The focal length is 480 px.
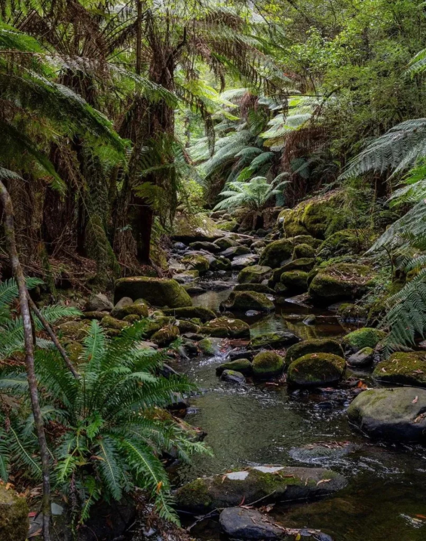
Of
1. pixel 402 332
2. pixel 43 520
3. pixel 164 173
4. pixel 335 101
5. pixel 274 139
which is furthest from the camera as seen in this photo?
pixel 274 139

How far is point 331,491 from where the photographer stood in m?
2.71

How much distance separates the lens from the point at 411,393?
140 inches

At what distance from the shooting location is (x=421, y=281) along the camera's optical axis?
3836 mm

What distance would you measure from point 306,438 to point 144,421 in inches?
61.4

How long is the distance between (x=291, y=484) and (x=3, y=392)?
1601 mm

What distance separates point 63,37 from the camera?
4.33m

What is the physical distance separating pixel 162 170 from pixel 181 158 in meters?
0.48

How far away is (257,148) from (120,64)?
10053mm

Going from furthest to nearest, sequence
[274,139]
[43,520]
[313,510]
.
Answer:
[274,139] → [313,510] → [43,520]

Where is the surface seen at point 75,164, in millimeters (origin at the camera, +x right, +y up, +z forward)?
(-960, 745, 3361)

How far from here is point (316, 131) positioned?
12070 millimetres

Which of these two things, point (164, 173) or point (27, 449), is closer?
point (27, 449)

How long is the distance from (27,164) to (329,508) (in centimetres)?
252

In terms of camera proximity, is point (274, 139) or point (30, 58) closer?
point (30, 58)

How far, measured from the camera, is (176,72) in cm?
812

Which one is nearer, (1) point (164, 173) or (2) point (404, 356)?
(2) point (404, 356)

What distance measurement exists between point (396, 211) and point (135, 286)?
14.2ft

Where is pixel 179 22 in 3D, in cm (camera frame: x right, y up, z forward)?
(-43, 315, 611)

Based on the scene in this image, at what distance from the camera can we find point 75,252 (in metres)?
6.11

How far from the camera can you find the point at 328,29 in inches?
415

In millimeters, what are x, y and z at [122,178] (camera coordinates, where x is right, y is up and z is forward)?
(-1308, 1331, 6969)

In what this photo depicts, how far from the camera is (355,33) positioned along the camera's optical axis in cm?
803
